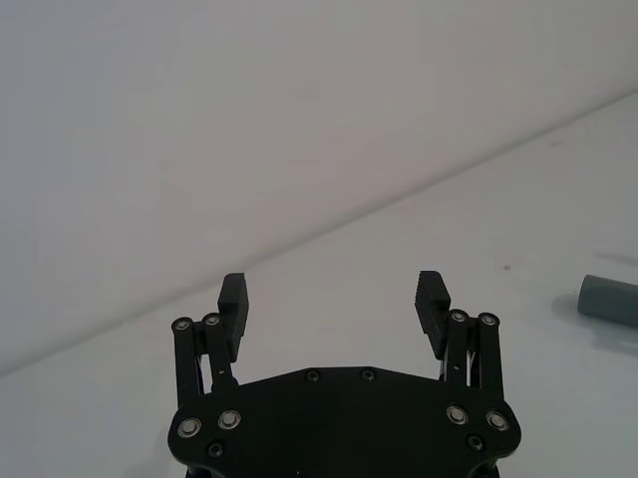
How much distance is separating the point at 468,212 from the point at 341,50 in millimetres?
211

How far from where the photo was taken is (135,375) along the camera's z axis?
0.285 m

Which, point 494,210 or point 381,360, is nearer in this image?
point 381,360

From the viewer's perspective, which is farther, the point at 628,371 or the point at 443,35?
the point at 443,35

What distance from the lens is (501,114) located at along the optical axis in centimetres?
52.6

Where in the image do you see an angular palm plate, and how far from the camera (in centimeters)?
(339,423), 9.7 centimeters

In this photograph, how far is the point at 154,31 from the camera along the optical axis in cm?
27.6

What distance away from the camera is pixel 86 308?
12.77 inches

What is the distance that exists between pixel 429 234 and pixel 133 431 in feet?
0.988

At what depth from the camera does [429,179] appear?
0.500 metres

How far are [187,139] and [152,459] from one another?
22.9cm

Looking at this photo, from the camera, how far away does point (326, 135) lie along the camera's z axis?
0.390 m

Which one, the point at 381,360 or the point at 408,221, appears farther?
the point at 408,221

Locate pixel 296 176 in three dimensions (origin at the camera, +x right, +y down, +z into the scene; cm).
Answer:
(-2.1, -6.3, 38.9)

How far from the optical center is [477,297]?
0.315 metres

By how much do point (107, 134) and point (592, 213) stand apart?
45.4cm

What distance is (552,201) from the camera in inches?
16.77

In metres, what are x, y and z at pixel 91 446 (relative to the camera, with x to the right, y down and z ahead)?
(-0.141, 0.128, 0.241)
